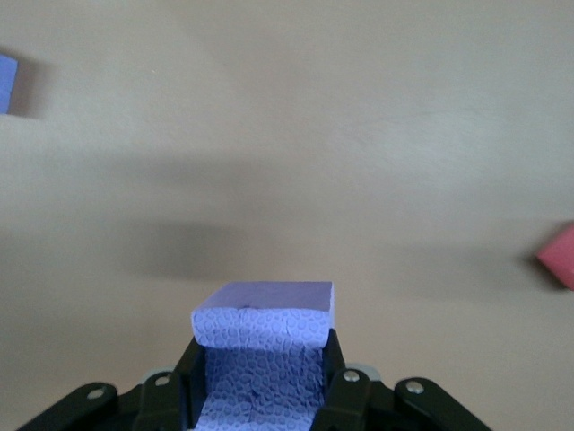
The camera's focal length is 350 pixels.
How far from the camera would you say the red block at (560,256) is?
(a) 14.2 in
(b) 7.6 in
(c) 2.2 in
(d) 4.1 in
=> a
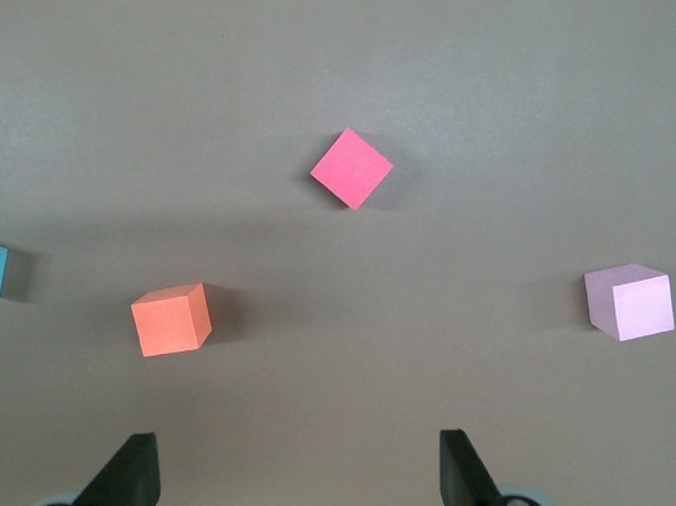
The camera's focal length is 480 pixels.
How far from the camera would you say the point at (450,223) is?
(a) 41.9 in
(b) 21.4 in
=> b
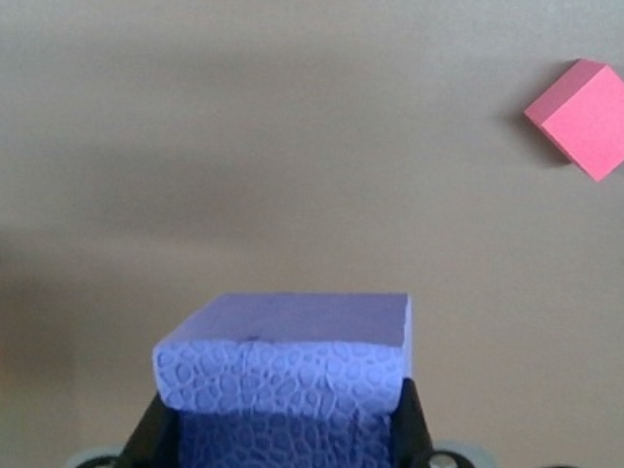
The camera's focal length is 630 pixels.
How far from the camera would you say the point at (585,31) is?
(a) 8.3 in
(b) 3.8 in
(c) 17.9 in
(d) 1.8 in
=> c
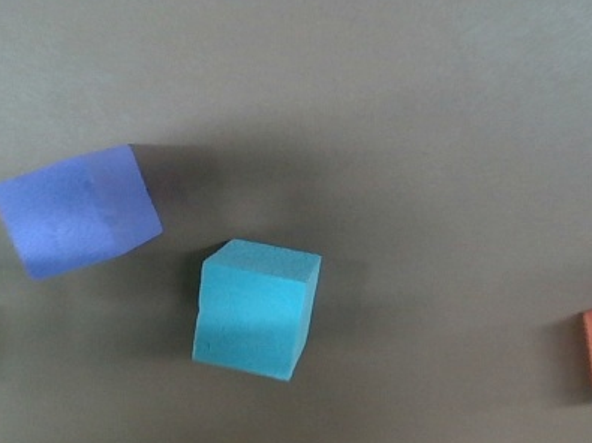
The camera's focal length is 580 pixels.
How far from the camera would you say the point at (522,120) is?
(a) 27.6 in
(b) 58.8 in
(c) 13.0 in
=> c
